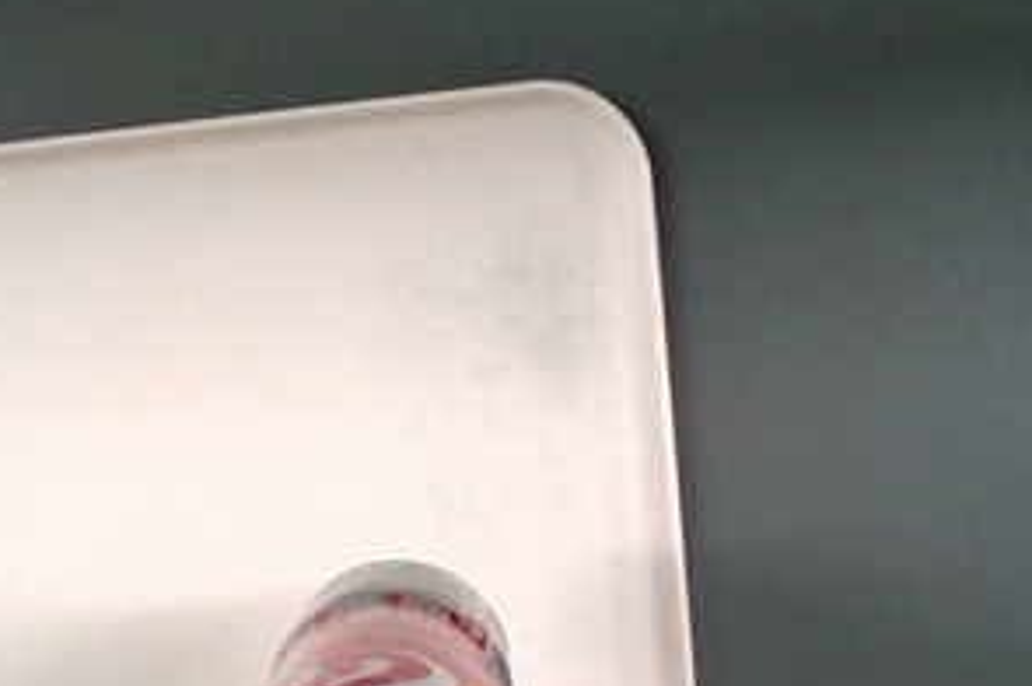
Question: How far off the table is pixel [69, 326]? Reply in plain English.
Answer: It's 0.00m up.

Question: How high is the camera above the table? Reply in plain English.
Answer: It's 0.45m up.

